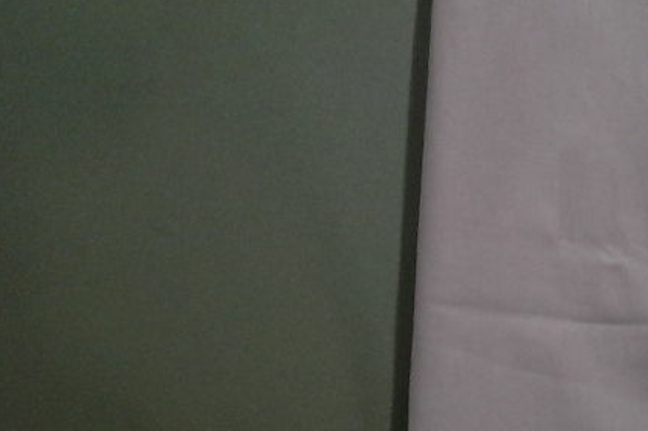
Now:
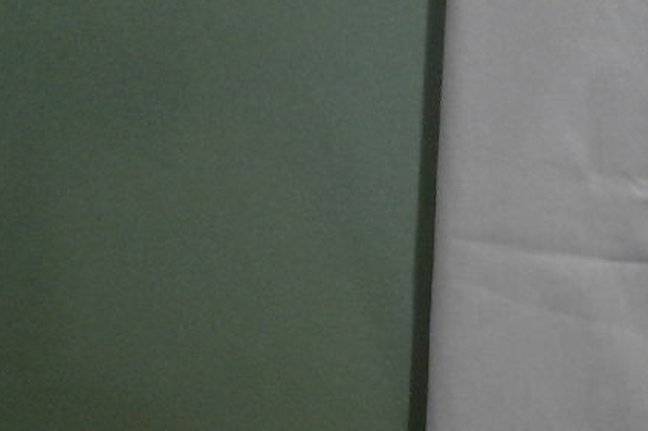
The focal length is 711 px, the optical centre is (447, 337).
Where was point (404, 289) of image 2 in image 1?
[385, 351]
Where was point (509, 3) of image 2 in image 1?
[487, 83]
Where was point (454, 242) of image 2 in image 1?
[433, 306]
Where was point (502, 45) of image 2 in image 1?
[479, 121]
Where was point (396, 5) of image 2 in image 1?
[381, 85]
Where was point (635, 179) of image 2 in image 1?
[602, 246]
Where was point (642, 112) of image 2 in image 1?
[610, 183]
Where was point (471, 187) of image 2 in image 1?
[449, 254]
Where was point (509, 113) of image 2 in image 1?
[486, 185]
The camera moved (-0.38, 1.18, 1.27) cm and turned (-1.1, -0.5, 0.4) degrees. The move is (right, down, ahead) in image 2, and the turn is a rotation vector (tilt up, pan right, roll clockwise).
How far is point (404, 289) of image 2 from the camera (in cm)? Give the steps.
Match in image 1: (385, 351)
Lens distortion: small
Corrected for the turn = (385, 351) rotated by (1.1, 0.5, -0.4) degrees = (391, 338)
Parallax in y = 338 - 289 = 49 px
Pixels from centre = 338 - 337 = 1 px
Depth = (focal length · move down - pixels from centre · move ahead) / parallax = (711 · 1.18 - 1 · 1.27) / 49 = (838.98 - 1.27) / 49 = 837.71 / 49 = 17.1 cm
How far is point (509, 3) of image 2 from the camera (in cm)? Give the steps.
Match in image 1: (487, 83)
Lens distortion: small
Corrected for the turn = (487, 83) rotated by (1.1, 0.5, -0.4) degrees = (492, 67)
Parallax in y = 67 - 3 = 64 px
Pixels from centre = 67 - 337 = -270 px
Depth = (focal length · move down - pixels from centre · move ahead) / parallax = (711 · 1.18 - (-270) · 1.27) / 64 = (838.98 - (-342.9)) / 64 = 1181.88 / 64 = 18.5 cm
